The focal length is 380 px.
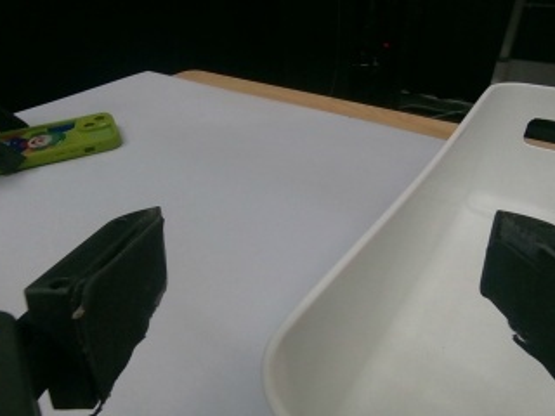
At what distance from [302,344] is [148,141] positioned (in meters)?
0.366

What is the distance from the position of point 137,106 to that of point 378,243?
1.531 feet

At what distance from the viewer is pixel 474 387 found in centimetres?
18.1

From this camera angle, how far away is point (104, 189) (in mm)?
350

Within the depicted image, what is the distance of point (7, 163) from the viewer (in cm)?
36.4

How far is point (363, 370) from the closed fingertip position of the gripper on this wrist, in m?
0.112

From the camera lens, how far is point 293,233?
28.5cm

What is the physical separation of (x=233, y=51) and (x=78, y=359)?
1654 mm

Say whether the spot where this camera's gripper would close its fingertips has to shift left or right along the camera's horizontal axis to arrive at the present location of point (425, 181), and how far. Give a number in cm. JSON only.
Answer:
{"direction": "right", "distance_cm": 5.7}

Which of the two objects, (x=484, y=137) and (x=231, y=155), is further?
(x=231, y=155)

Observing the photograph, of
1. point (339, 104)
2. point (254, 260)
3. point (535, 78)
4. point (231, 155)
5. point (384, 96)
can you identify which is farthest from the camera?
point (384, 96)

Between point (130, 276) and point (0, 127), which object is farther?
point (0, 127)

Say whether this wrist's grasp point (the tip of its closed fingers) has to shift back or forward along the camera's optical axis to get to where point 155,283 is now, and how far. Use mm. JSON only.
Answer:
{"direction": "back", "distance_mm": 24}

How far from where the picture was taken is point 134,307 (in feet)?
0.261

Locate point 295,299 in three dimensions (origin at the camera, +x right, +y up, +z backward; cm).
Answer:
(1.1, -5.6, -23.4)

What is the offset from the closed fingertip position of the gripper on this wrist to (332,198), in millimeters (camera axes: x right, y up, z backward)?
(35, 14, -207)

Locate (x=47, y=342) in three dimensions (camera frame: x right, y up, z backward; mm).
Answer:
(-39, -23, -64)

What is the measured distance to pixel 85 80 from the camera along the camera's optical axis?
119.0 centimetres

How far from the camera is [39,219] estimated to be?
316mm

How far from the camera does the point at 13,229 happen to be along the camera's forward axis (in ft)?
1.005

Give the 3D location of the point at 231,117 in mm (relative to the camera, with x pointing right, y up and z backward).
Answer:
(-57, 115, -476)

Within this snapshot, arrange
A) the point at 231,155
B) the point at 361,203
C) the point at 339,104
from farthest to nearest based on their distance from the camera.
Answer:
the point at 339,104, the point at 231,155, the point at 361,203

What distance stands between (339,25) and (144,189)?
135.6cm

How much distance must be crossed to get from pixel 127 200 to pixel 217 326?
0.168m

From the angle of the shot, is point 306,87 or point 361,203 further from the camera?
point 306,87

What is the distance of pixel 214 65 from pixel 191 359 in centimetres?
154.7

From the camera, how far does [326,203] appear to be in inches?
12.35
